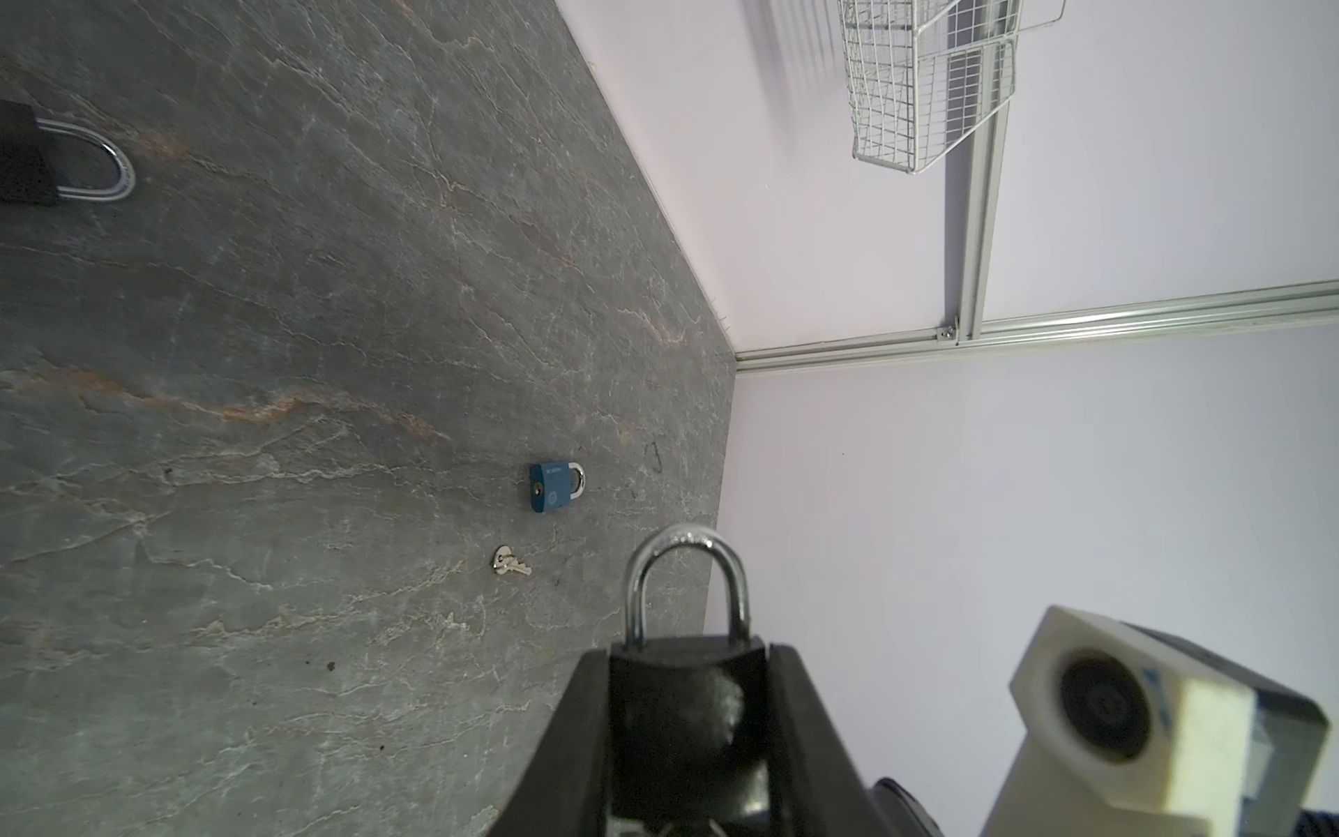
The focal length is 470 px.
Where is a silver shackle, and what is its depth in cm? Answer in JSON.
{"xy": [676, 536], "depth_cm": 11.7}
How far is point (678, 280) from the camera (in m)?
0.681
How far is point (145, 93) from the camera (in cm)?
20.1
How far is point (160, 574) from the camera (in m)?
0.197
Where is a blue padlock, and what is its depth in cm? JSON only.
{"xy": [551, 478], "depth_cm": 39.4}
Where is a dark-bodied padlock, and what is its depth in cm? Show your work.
Location: (690, 699)
Endpoints: (609, 679), (766, 677)
Size in pixels = sqrt((766 - 609)**2 + (679 - 677)**2) = 157 px
Physical size ~ 2.9 cm
Distance = focal length * physical size / size in pixels = 470 * 2.9 / 157 = 8.7 cm
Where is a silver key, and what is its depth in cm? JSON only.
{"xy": [504, 559], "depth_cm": 36.1}
